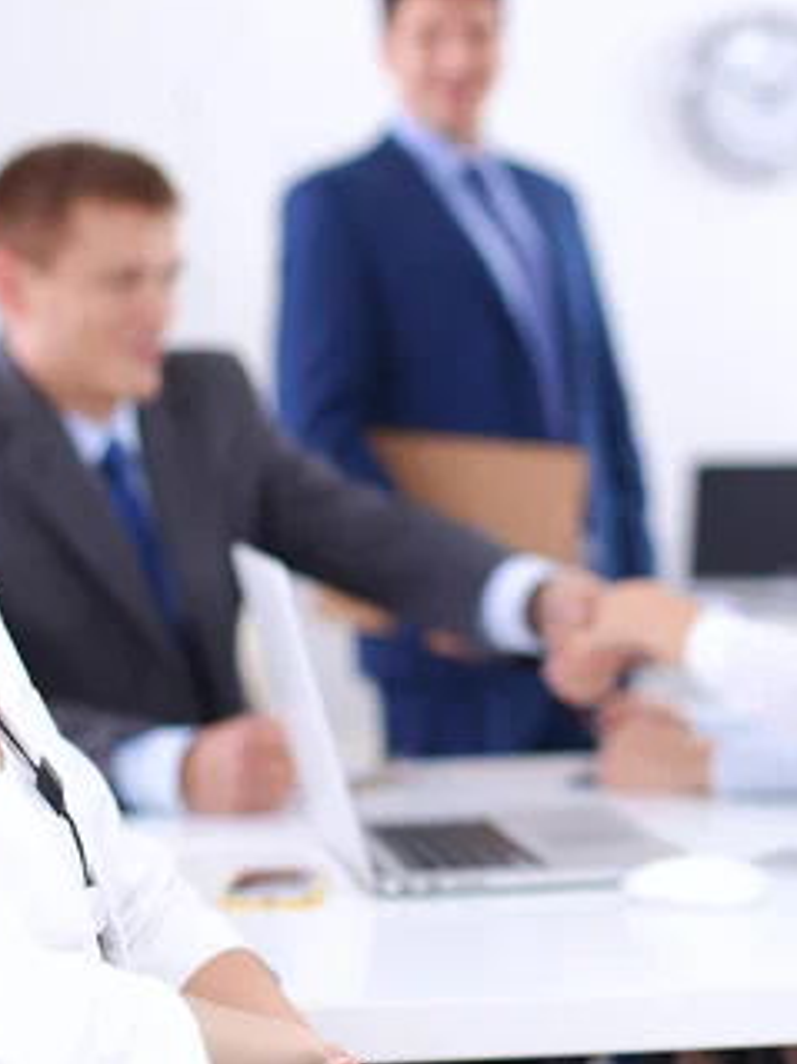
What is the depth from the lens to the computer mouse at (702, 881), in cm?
176.4
